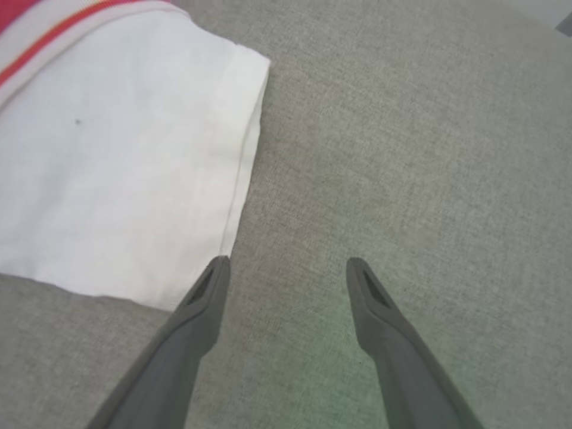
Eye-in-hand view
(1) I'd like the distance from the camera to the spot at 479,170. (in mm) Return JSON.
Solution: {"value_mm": 159}
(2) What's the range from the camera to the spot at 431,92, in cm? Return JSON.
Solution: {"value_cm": 16.8}
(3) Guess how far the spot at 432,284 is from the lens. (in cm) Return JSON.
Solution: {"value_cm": 13.9}
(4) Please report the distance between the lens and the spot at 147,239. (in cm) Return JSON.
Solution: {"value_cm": 12.1}
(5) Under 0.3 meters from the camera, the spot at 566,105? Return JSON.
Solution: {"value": true}
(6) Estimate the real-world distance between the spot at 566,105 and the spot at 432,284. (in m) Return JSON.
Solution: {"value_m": 0.169}
